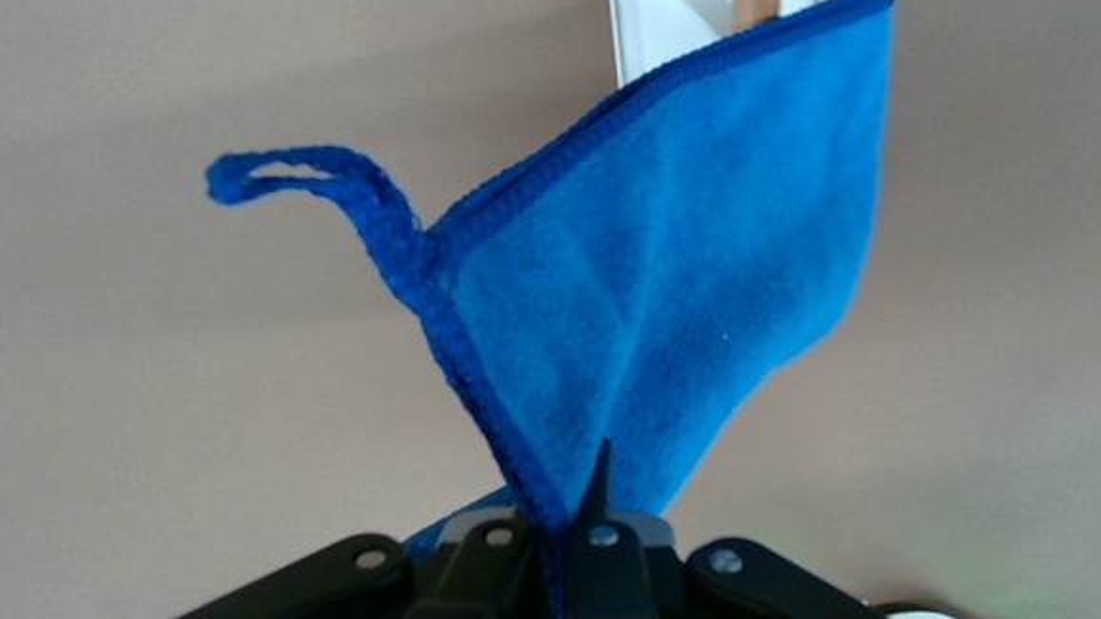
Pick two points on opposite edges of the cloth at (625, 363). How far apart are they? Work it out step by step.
True span ≈ 9.6 cm
Endpoints: (561, 135), (665, 504)
Apparent span = √((665 - 561)² + (504 - 135)²) = 383 px
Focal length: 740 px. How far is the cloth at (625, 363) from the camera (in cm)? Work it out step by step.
Distance = focal length · true span / apparent span = 740 · 9.6 / 383 = 18.5 cm
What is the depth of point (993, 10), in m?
0.372
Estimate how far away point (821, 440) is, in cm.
49.3
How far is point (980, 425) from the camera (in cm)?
50.3
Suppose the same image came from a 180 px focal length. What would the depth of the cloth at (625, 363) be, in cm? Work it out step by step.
Distance = focal length · true span / apparent span = 180 · 9.6 / 383 = 4.5 cm
